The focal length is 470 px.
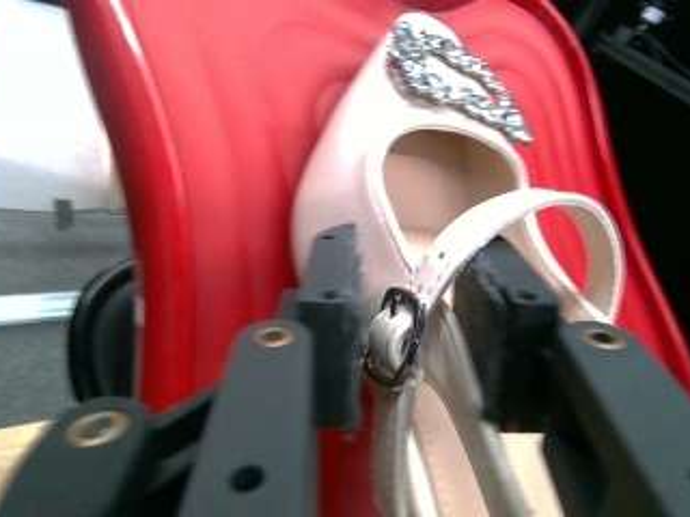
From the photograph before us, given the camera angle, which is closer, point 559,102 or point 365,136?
point 365,136

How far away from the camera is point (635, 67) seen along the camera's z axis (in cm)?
108.6

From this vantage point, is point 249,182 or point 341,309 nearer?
point 341,309

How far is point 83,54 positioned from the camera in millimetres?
136

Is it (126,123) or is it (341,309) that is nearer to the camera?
(341,309)

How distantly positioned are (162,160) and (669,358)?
0.276 m

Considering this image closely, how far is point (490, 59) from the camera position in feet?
0.814

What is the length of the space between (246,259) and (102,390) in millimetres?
190

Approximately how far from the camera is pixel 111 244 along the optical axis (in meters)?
1.454

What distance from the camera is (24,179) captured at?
1.516m

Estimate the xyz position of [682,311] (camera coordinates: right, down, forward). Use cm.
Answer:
(83.3, 13.1, 112.0)

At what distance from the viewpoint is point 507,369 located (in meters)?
0.080

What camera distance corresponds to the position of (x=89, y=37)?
0.443 ft

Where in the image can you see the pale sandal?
(417, 244)

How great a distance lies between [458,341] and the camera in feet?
0.311

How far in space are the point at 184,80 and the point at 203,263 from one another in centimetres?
5.8

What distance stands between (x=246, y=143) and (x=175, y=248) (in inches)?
1.80

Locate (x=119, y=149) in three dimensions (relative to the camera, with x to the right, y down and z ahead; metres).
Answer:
(-0.064, -0.031, 0.134)
